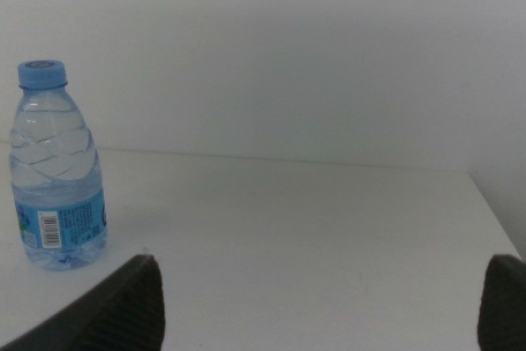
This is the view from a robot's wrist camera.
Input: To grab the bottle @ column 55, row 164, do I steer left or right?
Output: left
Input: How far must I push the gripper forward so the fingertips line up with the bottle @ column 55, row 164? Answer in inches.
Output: 10.4
